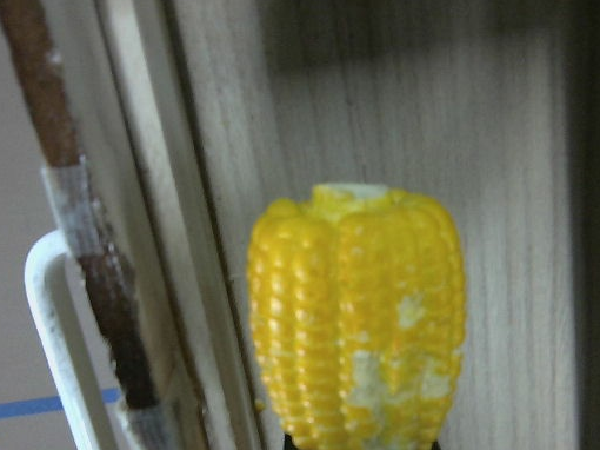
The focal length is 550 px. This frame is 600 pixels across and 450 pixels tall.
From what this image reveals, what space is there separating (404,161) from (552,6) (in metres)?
0.07

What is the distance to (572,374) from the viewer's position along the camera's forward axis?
0.21 metres

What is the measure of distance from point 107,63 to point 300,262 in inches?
2.98

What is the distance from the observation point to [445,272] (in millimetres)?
115

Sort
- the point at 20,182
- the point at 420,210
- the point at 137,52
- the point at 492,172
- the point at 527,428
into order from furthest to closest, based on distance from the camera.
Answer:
the point at 20,182
the point at 527,428
the point at 492,172
the point at 137,52
the point at 420,210

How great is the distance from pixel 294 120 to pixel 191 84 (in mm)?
36

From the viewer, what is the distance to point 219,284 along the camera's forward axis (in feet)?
0.61

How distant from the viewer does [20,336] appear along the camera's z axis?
0.33 metres

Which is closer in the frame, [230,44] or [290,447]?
[290,447]

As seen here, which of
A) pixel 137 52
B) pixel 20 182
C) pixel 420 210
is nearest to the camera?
pixel 420 210

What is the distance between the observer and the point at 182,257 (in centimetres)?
15.6

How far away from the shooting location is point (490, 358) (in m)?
0.21

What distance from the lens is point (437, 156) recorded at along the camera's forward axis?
191mm

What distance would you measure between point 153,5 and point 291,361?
110 millimetres

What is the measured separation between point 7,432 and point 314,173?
287 mm

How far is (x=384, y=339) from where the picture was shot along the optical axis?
11.1 centimetres

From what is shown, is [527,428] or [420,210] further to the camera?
[527,428]

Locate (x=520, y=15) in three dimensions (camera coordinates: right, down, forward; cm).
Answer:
(7.2, -6.8, 17.9)

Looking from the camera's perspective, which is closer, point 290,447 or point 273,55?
point 290,447

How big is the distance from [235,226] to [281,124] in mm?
39

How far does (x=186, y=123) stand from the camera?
0.591ft

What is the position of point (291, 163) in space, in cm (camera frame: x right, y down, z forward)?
(-0.3, -2.1, 18.9)

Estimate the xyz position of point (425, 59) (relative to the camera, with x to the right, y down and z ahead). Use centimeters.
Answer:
(4.2, -5.5, 18.2)
